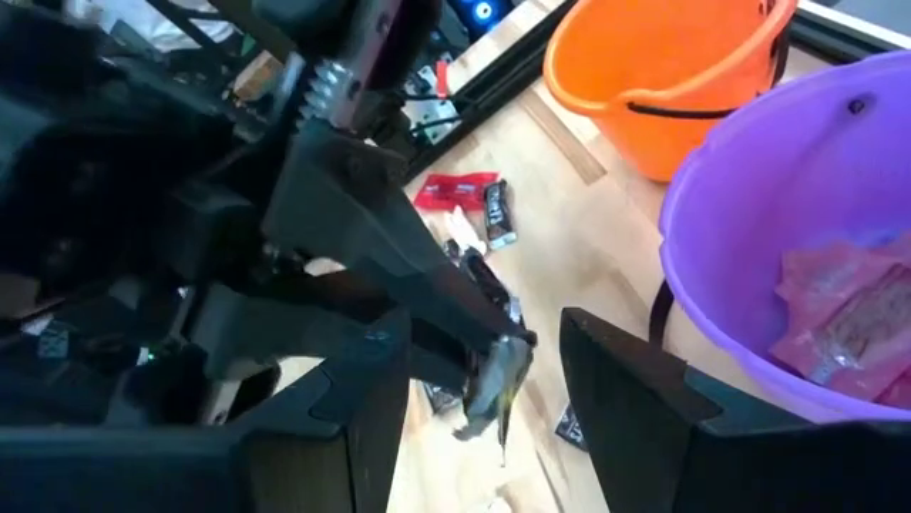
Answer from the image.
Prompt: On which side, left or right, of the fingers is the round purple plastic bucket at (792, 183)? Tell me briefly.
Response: The round purple plastic bucket? right.

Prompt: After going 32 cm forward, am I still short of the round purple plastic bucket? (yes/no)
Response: no

